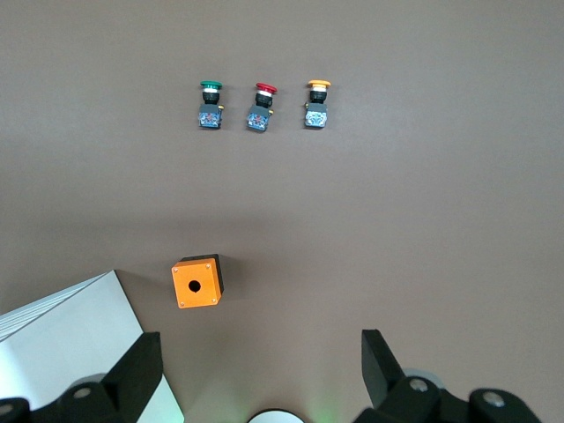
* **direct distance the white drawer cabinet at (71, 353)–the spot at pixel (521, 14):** 35.3 inches
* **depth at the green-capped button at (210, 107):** 23.1 inches
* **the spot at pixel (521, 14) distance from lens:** 22.7 inches
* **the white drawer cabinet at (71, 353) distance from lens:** 19.1 inches
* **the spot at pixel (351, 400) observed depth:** 27.8 inches
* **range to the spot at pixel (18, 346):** 16.2 inches
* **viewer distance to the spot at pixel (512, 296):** 25.9 inches
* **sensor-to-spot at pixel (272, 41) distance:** 23.4 inches
